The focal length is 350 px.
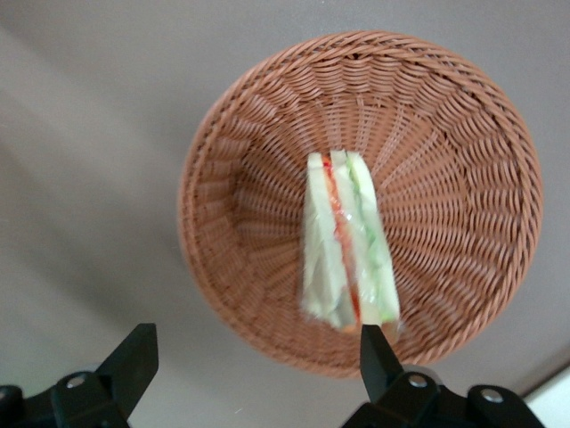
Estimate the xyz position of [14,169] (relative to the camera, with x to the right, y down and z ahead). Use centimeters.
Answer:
(-29.0, -5.2, 36.5)

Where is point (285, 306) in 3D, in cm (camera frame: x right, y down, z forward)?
(-0.2, 8.9, 35.0)

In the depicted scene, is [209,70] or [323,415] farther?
[323,415]

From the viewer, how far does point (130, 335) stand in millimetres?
133

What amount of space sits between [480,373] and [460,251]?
0.145 meters

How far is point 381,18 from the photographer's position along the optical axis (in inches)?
11.30

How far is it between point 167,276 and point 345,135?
23.9cm

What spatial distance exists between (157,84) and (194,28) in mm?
61

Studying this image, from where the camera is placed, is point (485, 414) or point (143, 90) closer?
point (485, 414)

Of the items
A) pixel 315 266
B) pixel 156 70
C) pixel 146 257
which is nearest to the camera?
pixel 315 266

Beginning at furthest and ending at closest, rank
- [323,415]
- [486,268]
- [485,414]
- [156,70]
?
[323,415] > [156,70] > [486,268] > [485,414]

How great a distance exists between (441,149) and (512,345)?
8.58 inches

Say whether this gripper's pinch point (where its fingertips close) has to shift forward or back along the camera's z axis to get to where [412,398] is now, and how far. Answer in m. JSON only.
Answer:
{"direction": "back", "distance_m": 0.068}

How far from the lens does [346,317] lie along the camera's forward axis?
21.8 centimetres

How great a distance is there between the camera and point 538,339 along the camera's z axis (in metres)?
0.344

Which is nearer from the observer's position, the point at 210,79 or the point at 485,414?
the point at 485,414

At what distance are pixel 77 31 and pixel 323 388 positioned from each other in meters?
0.442

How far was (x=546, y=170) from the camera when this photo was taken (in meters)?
0.303

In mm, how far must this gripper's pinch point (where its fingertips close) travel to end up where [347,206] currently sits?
130

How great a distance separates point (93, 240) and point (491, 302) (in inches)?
15.62

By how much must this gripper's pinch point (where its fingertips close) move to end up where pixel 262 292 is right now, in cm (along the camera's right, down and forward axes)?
(-1.3, 2.2, 18.3)

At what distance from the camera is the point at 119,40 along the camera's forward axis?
1.040ft

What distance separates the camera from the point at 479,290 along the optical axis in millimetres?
299

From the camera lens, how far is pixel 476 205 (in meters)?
0.304

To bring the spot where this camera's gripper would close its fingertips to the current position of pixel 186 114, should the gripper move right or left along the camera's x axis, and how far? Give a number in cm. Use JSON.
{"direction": "left", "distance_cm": 8.4}

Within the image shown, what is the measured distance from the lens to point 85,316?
0.405 meters

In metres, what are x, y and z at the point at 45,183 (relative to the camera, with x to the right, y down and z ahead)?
(-0.257, -0.038, 0.365)
